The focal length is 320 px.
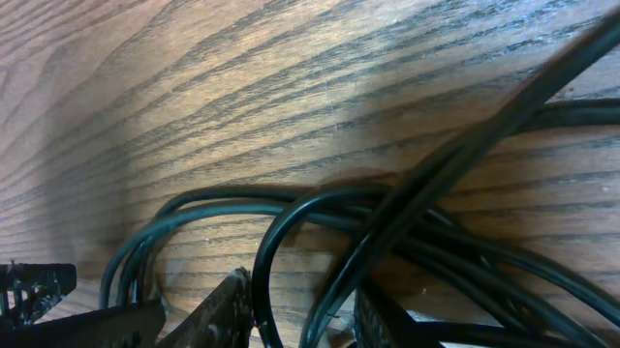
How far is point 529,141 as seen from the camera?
0.075 m

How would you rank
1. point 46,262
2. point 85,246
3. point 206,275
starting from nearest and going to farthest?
point 206,275
point 85,246
point 46,262

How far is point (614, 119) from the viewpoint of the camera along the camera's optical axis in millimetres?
67

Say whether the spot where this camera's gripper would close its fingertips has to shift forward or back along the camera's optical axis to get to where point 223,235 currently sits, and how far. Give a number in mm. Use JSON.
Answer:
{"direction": "forward", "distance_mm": 27}

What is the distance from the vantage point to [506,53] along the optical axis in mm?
74

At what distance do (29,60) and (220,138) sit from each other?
12.6cm

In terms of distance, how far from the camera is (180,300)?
13.9cm

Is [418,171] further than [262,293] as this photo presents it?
No

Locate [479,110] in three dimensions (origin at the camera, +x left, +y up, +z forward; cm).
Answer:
(-4.3, 1.6, 7.8)

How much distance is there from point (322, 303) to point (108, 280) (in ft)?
0.378

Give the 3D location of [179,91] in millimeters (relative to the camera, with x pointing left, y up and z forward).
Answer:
(48, 31, 118)

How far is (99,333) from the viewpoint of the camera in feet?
0.357

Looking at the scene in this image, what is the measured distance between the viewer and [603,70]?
67 millimetres

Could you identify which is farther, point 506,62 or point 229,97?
point 229,97

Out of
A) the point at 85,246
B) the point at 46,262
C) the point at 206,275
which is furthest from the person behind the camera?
the point at 46,262

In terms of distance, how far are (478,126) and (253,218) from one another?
0.077 meters

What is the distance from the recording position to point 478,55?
0.076 metres

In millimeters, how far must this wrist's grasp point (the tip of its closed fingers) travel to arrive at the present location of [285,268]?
19

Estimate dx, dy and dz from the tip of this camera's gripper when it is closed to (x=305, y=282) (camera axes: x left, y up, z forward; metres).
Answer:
(0.000, -0.003, 0.014)

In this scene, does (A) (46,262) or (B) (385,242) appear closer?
(B) (385,242)

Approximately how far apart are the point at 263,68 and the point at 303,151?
30 mm

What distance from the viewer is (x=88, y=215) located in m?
0.158

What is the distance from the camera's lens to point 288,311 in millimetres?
114

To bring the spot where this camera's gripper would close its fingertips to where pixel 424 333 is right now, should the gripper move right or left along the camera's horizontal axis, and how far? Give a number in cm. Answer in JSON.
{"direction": "right", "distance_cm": 2.3}

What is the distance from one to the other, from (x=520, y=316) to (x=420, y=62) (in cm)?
7.1

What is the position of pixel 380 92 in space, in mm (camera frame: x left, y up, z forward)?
(-20, 22, 87)

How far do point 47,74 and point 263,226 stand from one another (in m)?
0.137
